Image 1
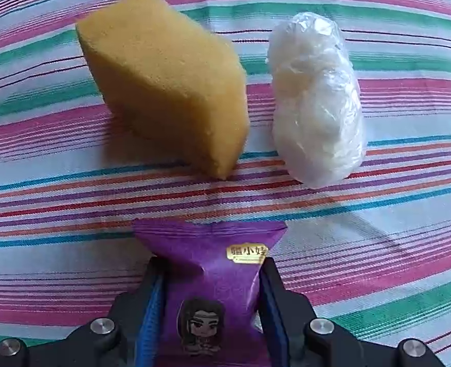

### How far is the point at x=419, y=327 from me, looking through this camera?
11.9 cm

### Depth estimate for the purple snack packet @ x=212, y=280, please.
9.6 cm

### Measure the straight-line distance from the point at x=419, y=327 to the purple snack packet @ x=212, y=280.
10.7 cm

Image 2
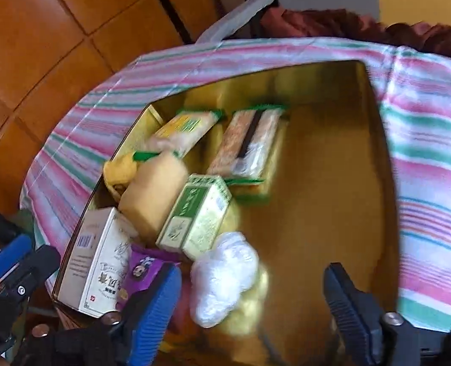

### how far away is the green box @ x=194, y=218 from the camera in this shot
19.9 cm

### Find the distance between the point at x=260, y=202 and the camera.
22.6 cm

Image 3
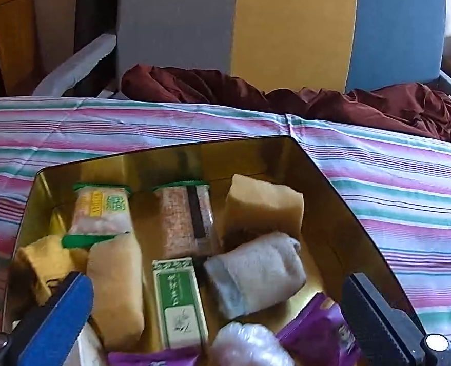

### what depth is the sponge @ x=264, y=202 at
25.0 cm

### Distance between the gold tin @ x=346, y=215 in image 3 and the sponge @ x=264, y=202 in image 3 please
7.4 cm

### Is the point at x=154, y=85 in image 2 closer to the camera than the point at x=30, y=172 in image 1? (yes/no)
no

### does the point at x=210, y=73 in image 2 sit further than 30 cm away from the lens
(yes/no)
yes

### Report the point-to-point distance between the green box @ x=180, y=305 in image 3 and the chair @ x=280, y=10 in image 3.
89.6 cm

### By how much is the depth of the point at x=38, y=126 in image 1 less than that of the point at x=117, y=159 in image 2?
11.0 cm

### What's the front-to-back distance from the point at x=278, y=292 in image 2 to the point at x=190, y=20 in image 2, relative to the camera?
90.2 cm

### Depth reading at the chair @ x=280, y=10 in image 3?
83.5 cm

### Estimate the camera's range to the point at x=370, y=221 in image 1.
13.6 cm

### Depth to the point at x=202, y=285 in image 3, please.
23.8 cm

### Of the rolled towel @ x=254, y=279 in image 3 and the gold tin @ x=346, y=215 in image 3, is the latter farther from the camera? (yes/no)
yes

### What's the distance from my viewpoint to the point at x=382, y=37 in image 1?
17.1 cm

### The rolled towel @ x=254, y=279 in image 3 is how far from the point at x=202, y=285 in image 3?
4.9 cm

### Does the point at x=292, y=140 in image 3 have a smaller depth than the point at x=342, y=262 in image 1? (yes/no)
no

